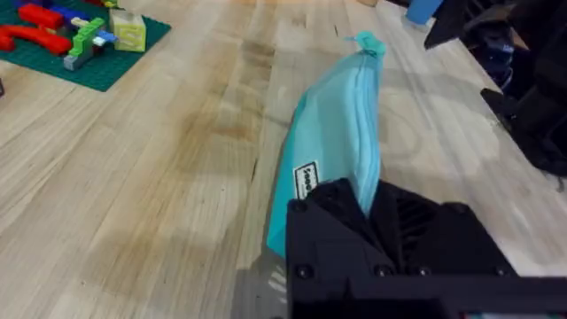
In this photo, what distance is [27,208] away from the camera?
7.90 inches

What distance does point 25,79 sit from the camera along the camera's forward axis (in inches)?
10.84

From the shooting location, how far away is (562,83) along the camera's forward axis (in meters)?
0.430

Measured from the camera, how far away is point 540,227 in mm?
351

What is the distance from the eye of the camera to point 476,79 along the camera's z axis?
0.627 meters

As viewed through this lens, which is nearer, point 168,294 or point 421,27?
point 168,294

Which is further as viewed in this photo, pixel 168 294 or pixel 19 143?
pixel 19 143

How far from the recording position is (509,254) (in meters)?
0.305

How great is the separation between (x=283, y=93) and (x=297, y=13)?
0.278m

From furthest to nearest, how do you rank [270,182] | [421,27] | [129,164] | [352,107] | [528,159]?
[421,27] → [528,159] → [270,182] → [129,164] → [352,107]

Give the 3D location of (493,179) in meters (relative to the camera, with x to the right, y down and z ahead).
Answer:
(0.258, 0.020, 0.391)

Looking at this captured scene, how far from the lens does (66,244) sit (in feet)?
0.634

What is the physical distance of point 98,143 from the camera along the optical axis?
252 millimetres

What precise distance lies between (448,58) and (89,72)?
0.650 m

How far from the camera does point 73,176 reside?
0.226 meters

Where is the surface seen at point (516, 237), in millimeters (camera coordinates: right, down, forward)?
(238, 76, 326)

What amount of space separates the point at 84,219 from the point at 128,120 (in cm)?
10.2

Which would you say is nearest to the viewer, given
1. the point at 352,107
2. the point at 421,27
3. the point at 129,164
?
the point at 352,107

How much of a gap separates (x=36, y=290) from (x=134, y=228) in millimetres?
58

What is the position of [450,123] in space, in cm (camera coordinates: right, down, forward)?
(24.3, -5.6, 46.2)

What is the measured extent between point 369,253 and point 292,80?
1.074 feet

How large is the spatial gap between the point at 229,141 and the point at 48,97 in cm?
15.3

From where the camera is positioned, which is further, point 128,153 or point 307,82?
point 307,82
